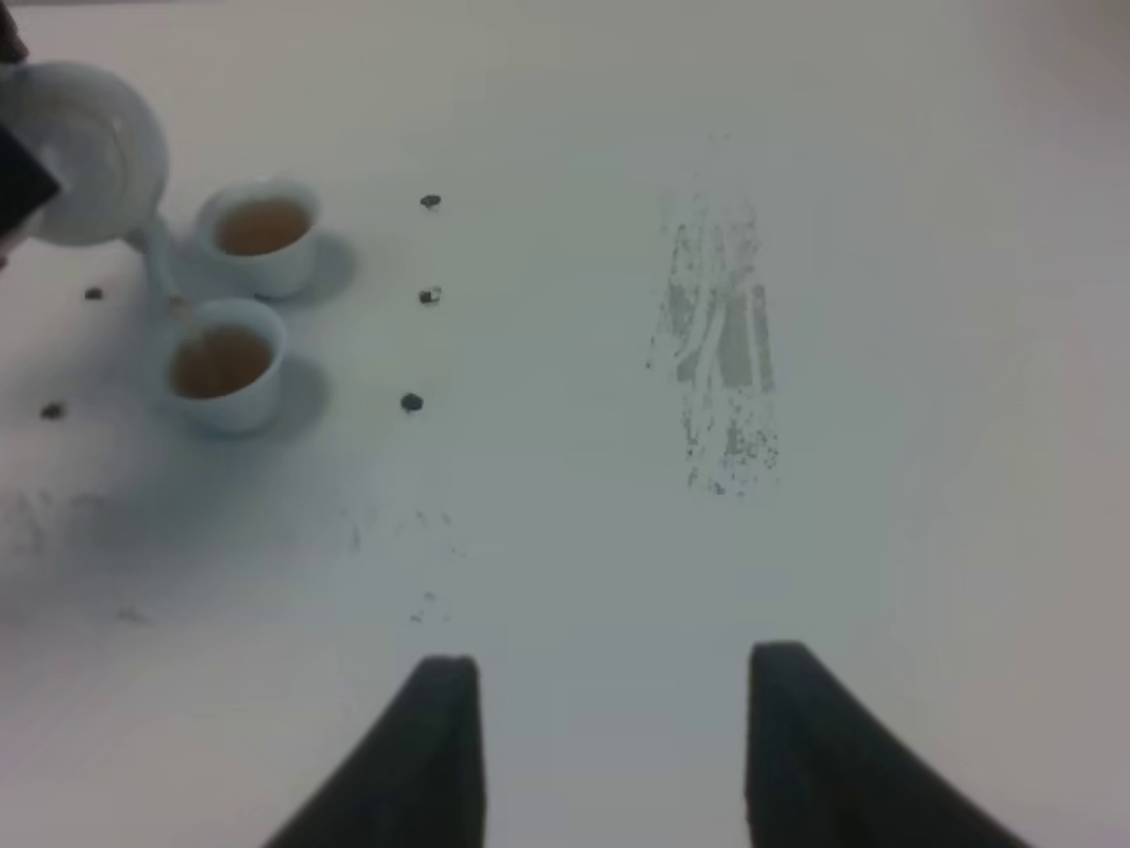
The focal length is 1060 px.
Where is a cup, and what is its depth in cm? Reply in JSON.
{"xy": [256, 225], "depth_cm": 50.5}
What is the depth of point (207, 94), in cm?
64.0
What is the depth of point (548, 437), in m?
0.467
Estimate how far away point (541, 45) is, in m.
0.662
